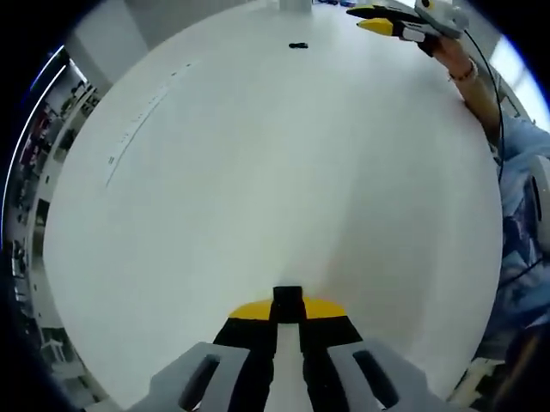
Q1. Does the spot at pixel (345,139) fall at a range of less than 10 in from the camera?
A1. Yep

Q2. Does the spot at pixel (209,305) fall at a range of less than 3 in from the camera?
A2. Nope

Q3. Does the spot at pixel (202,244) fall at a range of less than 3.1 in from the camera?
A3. Nope

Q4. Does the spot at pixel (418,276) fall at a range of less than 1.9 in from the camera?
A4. Nope

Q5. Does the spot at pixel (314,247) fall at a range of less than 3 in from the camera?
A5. Nope

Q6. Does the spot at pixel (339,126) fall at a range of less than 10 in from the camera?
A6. Yep

